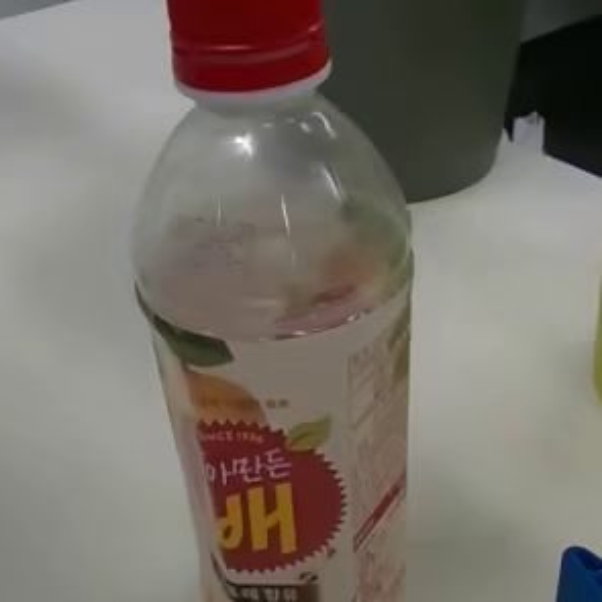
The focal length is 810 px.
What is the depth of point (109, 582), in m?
0.296
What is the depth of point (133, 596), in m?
0.290
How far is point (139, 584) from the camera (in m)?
0.294
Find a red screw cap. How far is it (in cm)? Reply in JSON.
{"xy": [247, 11], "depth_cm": 14.6}
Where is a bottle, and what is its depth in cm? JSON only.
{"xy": [278, 321], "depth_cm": 17.0}
